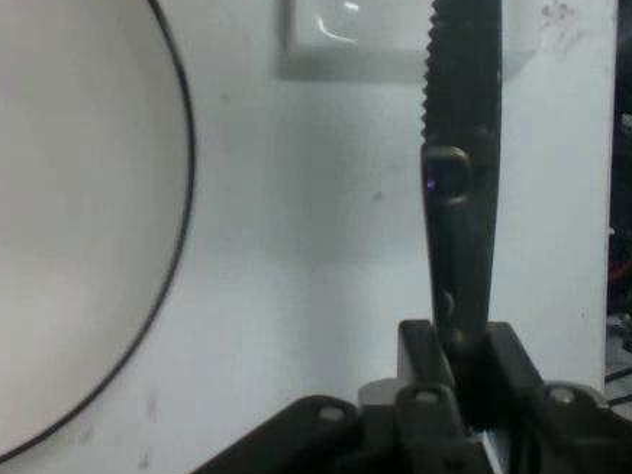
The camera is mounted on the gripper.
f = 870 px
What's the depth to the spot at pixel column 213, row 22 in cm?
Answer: 26.7
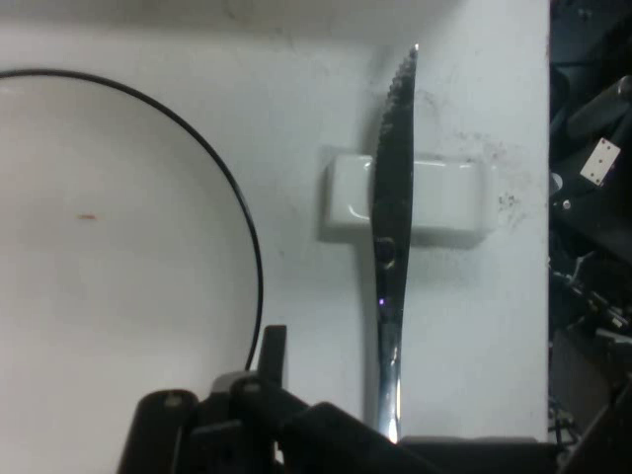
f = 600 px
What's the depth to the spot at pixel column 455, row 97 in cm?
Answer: 28.3
